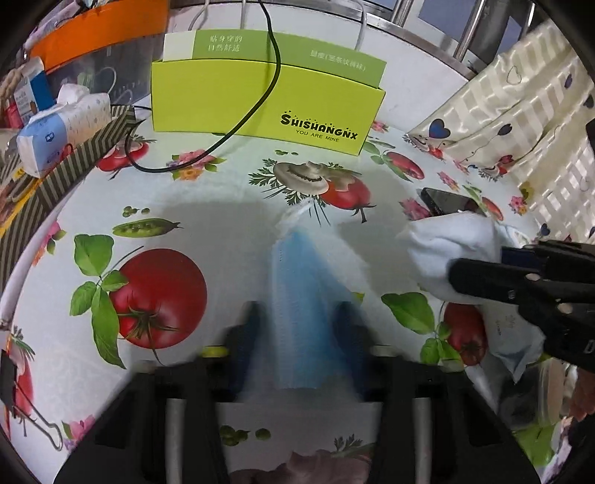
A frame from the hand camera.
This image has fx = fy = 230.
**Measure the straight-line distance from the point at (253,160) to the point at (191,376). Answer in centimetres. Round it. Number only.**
20

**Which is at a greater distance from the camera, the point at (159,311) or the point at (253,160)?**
point at (253,160)

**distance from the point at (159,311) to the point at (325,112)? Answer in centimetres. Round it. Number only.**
25

